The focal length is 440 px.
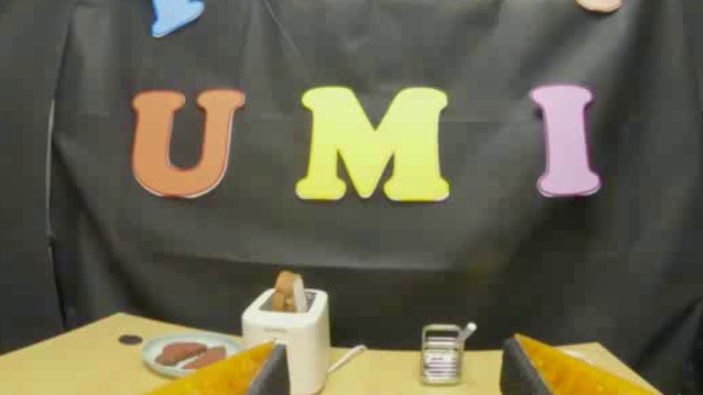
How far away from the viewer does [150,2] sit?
47.33 inches

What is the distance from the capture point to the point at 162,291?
104.4cm

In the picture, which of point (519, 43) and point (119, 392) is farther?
point (519, 43)

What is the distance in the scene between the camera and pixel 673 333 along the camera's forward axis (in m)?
0.843

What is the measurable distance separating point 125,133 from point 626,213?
1.331 metres

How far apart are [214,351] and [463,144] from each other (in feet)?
2.422

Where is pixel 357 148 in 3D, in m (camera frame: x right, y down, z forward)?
(0.013, -0.130, 1.015)

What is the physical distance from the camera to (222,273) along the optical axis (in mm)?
1017

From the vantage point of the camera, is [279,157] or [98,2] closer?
[279,157]

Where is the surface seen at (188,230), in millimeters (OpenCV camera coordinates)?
(-404, 97, 1047)

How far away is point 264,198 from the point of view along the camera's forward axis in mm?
1029

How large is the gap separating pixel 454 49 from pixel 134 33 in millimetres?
979

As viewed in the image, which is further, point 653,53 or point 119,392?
point 653,53

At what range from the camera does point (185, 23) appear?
1.162 m

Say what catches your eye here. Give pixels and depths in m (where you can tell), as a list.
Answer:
- glass cup (440, 352)
- plate (188, 352): 0.787 m
- white toaster (287, 334): 0.639 m

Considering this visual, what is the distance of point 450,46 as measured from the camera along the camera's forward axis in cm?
102.5

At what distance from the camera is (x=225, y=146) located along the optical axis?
106.6 cm

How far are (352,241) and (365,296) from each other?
14.5cm
